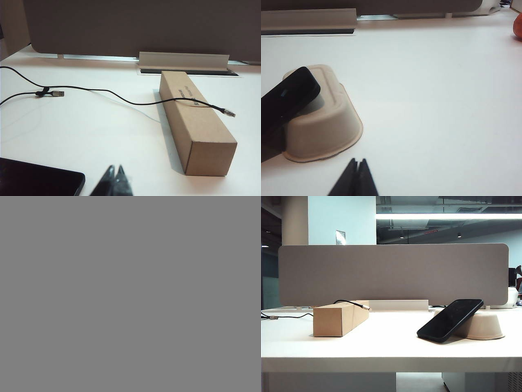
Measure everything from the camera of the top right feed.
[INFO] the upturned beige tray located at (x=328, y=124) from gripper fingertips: 177 mm.
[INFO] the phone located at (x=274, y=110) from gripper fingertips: 217 mm.
